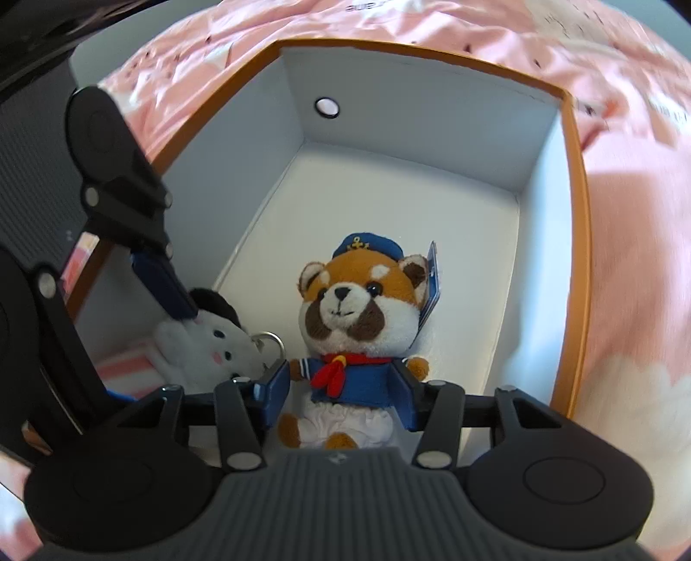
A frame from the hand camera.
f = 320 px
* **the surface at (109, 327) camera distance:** 147 mm.
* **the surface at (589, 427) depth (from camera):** 112 mm.
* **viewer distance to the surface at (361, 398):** 132 mm.
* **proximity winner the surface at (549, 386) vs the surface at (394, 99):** The surface at (549, 386).
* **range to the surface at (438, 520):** 38 mm.
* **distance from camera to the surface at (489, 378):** 183 mm.
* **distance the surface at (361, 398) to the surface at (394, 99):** 207 mm.
